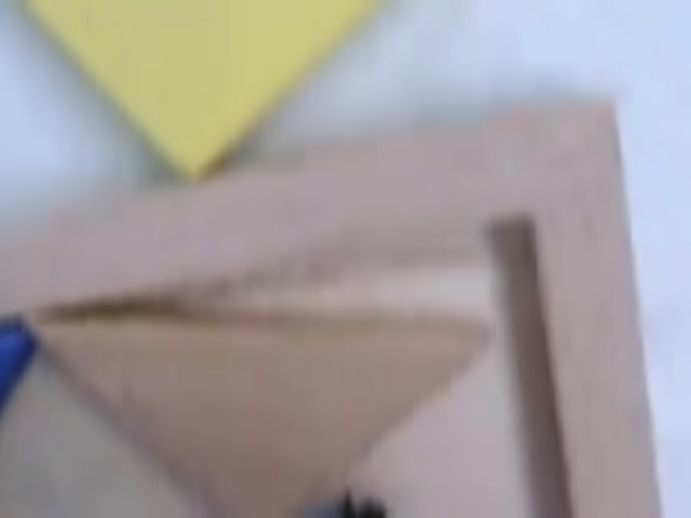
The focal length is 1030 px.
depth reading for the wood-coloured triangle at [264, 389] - 106 millimeters.
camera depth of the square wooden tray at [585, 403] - 107 millimeters.
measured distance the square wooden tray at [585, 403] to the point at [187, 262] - 44 millimeters.
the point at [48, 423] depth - 112 millimeters.
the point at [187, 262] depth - 104 millimeters.
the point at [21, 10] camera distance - 103 millimeters.
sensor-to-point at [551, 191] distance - 100 millimeters.
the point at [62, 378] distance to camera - 110 millimeters.
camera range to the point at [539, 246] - 102 millimeters.
